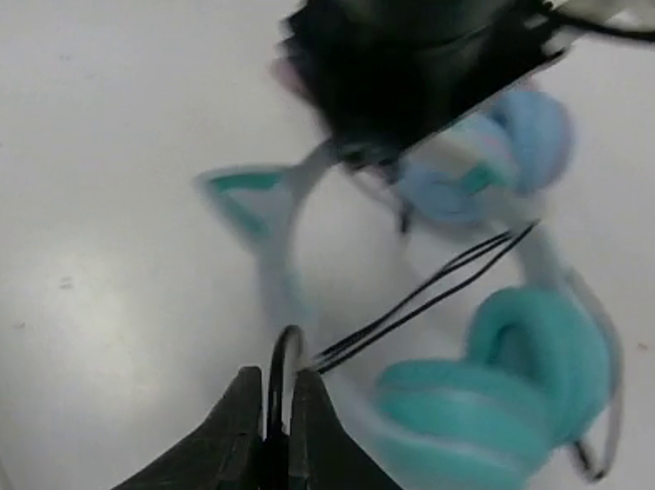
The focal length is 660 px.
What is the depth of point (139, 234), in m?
0.451
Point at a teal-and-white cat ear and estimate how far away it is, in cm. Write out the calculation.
Pixel: (249, 195)
Edge pixels: (240, 166), (256, 246)
Apparent size = √((256 − 240)² + (246 − 166)²) = 82 px
True size ≈ 3.7 cm
Depth = focal length × true size ÷ apparent size = 660 × 3.7 ÷ 82 = 29.8 cm
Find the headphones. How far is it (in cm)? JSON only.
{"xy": [464, 429], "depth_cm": 27.9}
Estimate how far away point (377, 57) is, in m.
0.222
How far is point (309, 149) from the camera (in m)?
0.509
